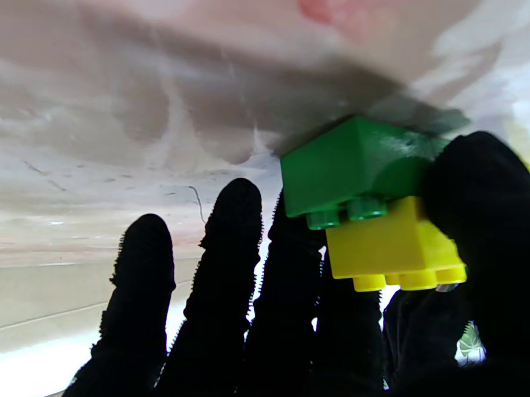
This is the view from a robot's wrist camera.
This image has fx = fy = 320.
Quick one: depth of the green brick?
The green brick is at a depth of 2.9 inches.

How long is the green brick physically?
Tip to tip, the green brick measures about 1.7 inches.

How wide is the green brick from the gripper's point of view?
The green brick has a width of 0.9 inches.

